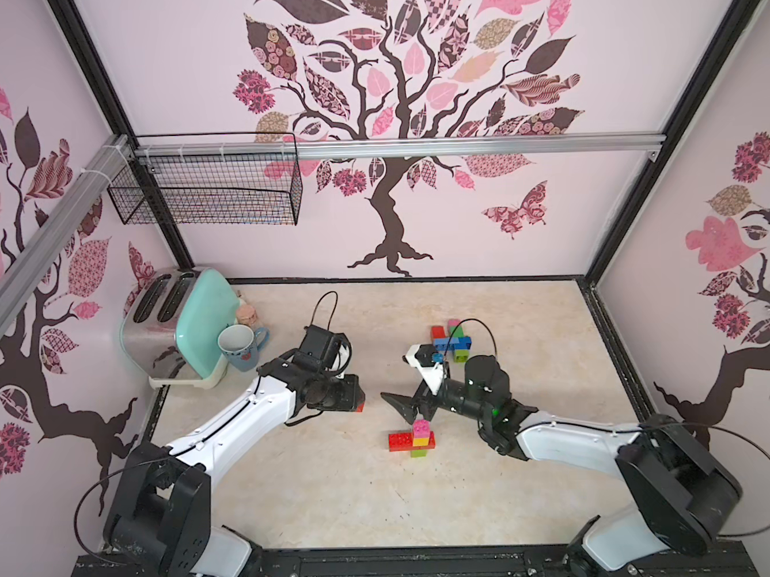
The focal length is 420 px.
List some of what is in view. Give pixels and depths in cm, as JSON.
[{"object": "mint green toaster", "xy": [194, 306], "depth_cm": 92.7}, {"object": "pink patterned small jar", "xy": [246, 314], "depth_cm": 101.5}, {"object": "blue floral mug", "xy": [239, 341], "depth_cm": 100.5}]
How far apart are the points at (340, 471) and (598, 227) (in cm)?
96.1
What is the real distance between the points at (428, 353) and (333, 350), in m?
0.159
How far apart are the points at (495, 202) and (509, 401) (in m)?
0.610
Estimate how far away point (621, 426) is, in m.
0.524
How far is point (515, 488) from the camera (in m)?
0.860
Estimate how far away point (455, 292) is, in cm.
120.2
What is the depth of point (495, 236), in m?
1.184
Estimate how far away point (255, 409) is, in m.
0.542
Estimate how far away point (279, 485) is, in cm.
86.8
